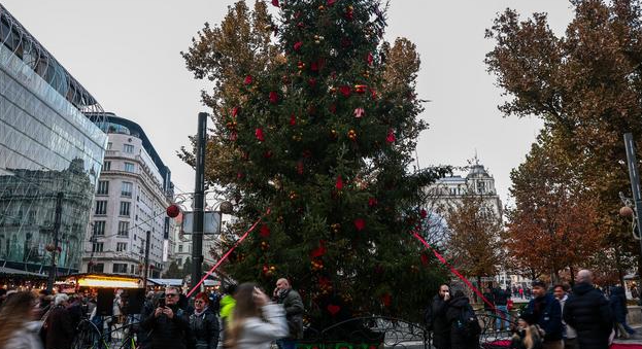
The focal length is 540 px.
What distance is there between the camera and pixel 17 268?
52.0 meters

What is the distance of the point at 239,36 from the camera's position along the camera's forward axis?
77.5ft

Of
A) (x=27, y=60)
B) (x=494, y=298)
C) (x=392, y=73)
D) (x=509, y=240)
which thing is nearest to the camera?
(x=494, y=298)

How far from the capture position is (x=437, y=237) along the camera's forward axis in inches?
1677

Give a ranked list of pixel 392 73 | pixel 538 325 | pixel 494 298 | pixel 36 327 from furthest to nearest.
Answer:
1. pixel 392 73
2. pixel 494 298
3. pixel 538 325
4. pixel 36 327

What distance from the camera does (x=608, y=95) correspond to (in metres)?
23.4

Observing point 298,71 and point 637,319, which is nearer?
point 298,71

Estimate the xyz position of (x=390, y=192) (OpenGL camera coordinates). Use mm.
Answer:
(1686, -424, -13117)

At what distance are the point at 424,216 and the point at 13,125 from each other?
48.0 meters

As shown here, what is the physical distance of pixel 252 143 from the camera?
41.2 feet

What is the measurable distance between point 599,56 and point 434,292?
16.5 metres

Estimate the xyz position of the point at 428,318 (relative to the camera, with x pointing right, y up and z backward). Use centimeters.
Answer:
(190, -255, -958)

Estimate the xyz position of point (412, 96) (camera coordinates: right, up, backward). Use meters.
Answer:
(2.46, 2.10, -14.30)

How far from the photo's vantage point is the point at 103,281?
28.4m

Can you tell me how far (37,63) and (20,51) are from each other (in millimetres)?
3596

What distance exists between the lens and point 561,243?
32996 mm

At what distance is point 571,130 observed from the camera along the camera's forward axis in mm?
26091

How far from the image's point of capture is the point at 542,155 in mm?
39461

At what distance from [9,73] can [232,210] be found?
43.6 metres

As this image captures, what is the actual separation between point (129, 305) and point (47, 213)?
50688 millimetres

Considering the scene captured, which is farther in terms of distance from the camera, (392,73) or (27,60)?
(27,60)

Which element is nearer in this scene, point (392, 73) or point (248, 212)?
point (248, 212)

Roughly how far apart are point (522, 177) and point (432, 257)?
29.3 meters
